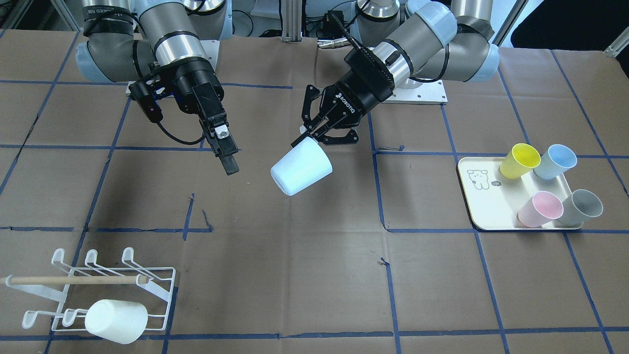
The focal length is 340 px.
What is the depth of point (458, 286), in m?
0.80
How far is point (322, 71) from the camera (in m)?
1.13
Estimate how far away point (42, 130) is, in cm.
96.6
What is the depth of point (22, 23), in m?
2.33
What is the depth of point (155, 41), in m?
0.54
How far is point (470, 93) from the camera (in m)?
1.11
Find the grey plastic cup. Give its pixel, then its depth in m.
(583, 204), 0.876 m
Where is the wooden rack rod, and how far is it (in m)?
(137, 279), 0.607 m
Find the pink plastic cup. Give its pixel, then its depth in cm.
(544, 208), 87.6 cm
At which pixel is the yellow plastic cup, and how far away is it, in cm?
(524, 158), 93.8 cm
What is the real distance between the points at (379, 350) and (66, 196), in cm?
84.4
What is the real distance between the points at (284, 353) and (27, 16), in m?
2.91
